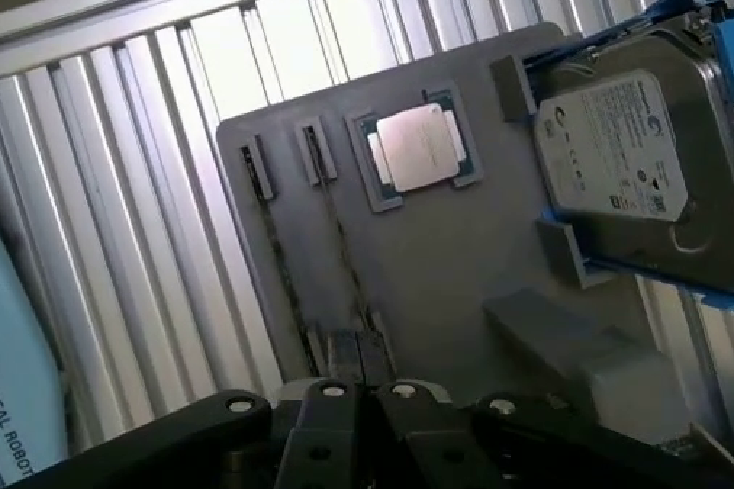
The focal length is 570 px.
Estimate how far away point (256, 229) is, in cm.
33.0
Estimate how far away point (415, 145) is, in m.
0.313
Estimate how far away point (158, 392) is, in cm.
33.7
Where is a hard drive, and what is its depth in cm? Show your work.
Position in the image: (643, 154)
Edges: (610, 44), (682, 278)
Apparent span = √((682 − 610)² + (278 − 44)²) = 245 px
True span ≈ 9.8 cm
Depth = focal length × true span ÷ apparent span = 570 × 9.8 ÷ 245 = 22.8 cm
